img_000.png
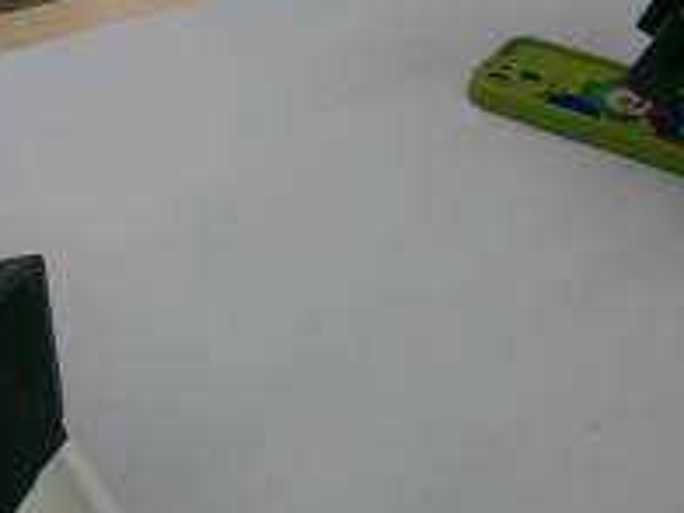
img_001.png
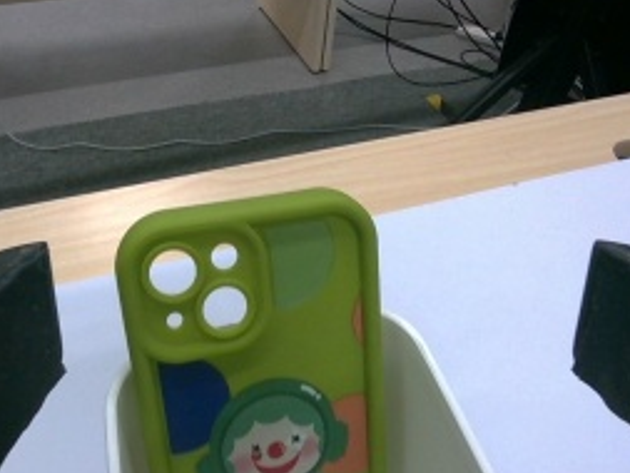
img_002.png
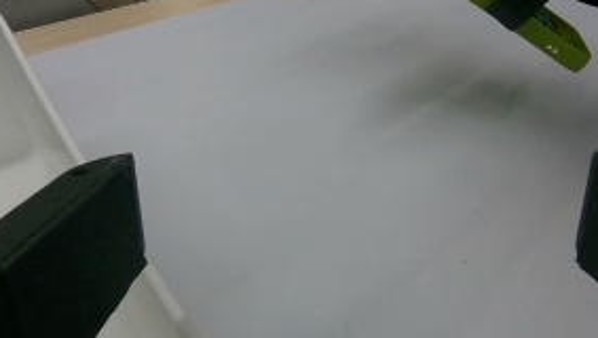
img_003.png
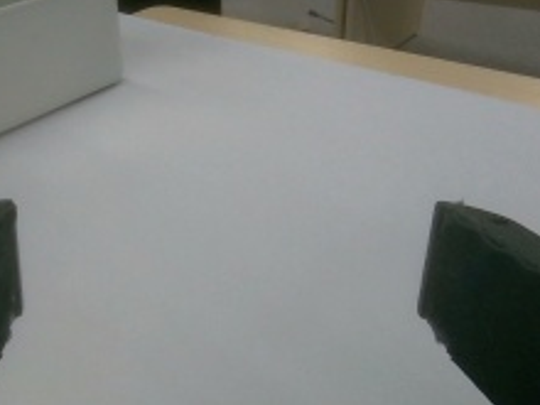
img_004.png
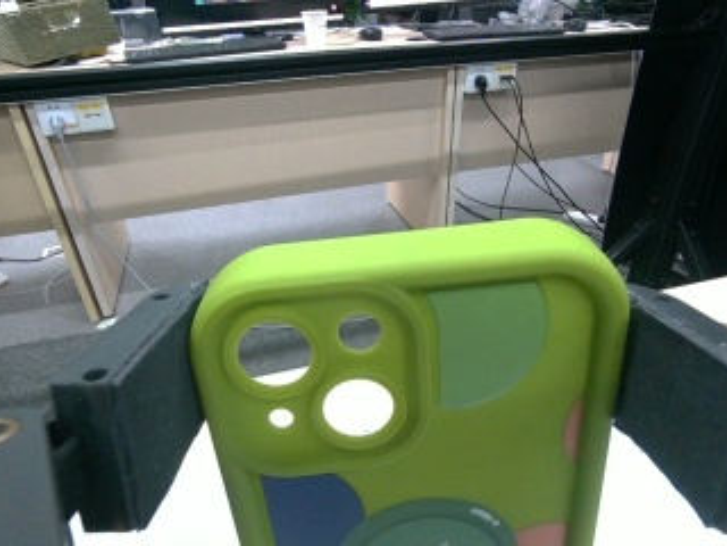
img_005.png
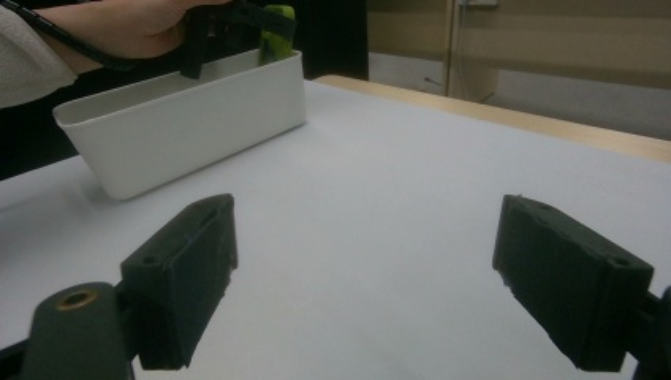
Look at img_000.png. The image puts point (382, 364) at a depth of 26.1 cm.
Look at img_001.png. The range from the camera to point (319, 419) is 17.4 cm.
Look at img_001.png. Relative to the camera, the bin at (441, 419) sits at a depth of 16.6 cm.
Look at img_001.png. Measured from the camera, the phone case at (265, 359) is 16.2 cm away.
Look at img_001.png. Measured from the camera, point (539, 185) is 39.0 cm away.
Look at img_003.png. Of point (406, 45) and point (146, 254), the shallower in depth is point (146, 254).
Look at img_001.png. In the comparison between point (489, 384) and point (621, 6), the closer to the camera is point (489, 384).
